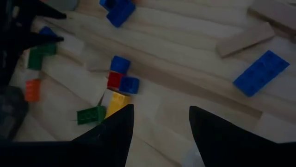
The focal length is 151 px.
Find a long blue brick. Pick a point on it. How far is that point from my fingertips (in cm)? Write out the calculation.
Where the fingertips would meet: pixel (163, 109), depth ≈ 10.9 cm
Long blue brick: pixel (261, 73), depth ≈ 21.1 cm
Ahead = object depth - fingertip depth = 21.1 - 10.9 = 10.2 cm
Right of the fingertips ≈ 14.9 cm
Down from the fingertips ≈ -3.4 cm
Total distance = √(ahead² + right² + down²) = √(10.2² + 14.9² + (-3.4)²) = 18.4 cm
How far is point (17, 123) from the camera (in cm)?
47.3
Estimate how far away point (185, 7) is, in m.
0.296
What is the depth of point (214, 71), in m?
0.257
